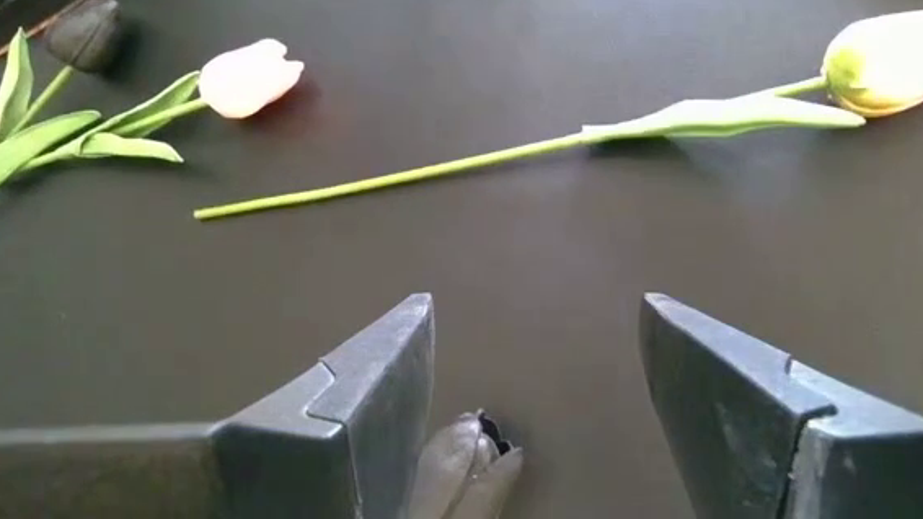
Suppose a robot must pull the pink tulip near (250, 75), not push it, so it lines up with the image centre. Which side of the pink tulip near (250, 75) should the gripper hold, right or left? Right
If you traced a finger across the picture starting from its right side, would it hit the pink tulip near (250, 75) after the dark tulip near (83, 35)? No
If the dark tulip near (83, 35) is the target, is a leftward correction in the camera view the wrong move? No
